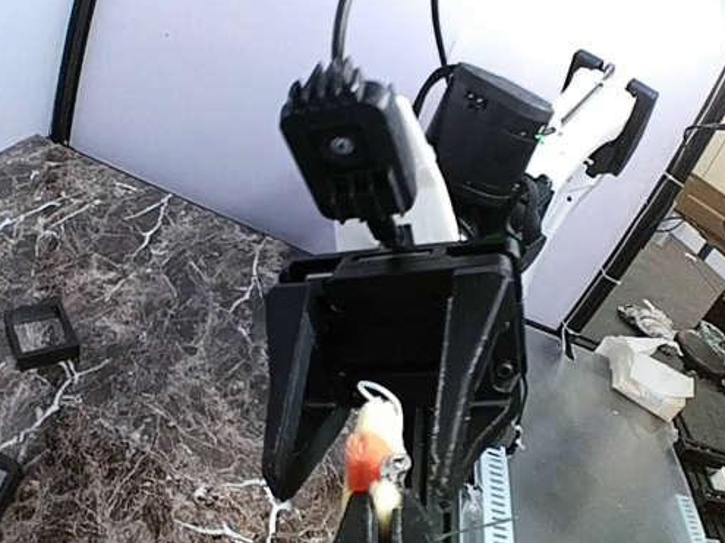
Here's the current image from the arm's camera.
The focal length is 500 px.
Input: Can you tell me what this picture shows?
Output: A black robotic gripper with a small camera-like device and a white arm behind it is over a dark marble-patterned surface, with a small cream and orange-red object near its jaws.
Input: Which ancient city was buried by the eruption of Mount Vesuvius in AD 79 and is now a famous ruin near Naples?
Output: The city was Pompeii.
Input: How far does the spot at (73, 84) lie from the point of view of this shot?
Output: 29.7 in
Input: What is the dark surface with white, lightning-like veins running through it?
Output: A marble-patterned tabletop
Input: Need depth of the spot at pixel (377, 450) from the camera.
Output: 3.8 in
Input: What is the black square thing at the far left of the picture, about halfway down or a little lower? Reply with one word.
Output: Frame
